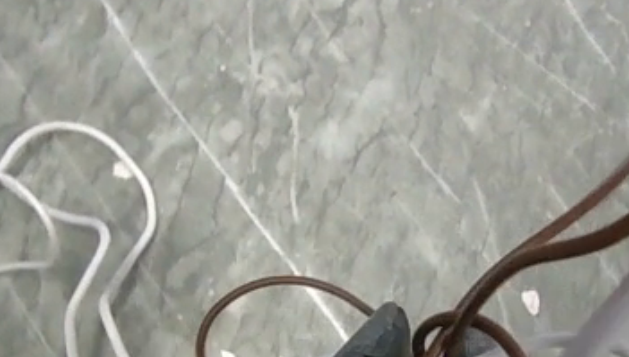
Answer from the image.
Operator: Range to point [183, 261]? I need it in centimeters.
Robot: 25.7 centimeters.
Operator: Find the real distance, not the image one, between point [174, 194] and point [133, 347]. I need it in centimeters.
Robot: 5.2 centimeters.
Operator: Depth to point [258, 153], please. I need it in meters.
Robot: 0.285 meters.
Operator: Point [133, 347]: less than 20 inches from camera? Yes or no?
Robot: Yes.
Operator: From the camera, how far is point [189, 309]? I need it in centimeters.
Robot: 25.1 centimeters.
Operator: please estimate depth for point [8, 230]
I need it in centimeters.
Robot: 24.3 centimeters.
